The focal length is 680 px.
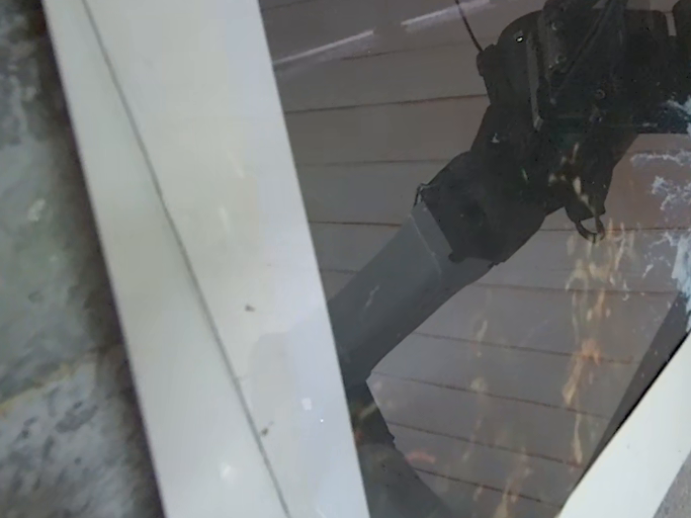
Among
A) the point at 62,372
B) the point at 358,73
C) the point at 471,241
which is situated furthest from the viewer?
the point at 471,241

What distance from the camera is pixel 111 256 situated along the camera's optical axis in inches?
4.37

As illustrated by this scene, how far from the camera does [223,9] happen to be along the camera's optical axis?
0.380 feet

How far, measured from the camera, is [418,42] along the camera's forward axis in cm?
14.9

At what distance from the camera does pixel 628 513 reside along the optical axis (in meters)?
0.25

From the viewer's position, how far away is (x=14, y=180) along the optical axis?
0.10m

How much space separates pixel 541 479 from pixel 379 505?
0.07 metres

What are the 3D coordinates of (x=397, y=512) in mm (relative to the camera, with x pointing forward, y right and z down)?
(155, 13, 51)

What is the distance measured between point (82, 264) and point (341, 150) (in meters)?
0.05

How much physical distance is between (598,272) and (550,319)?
0.03 metres

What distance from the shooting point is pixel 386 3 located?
0.463 ft

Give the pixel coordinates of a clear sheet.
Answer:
[283,303]

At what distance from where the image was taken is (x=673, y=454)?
28.3 centimetres

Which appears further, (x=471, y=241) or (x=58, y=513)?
(x=471, y=241)

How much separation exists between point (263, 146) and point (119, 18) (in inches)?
1.14

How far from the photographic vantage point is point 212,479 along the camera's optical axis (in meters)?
0.12

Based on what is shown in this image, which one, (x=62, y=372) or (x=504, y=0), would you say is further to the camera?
(x=504, y=0)

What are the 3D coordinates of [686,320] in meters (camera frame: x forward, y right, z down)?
(0.288, 0.156, 0.027)
